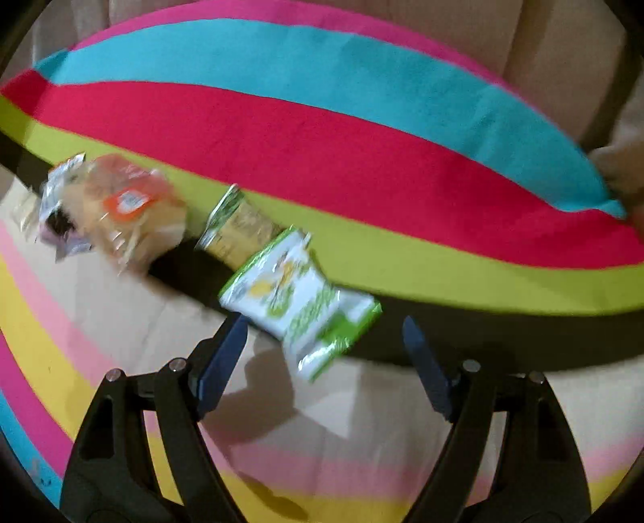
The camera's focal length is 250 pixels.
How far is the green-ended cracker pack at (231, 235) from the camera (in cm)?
15.4
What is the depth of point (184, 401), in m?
0.06
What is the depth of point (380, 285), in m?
0.14
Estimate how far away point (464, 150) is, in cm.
14.1
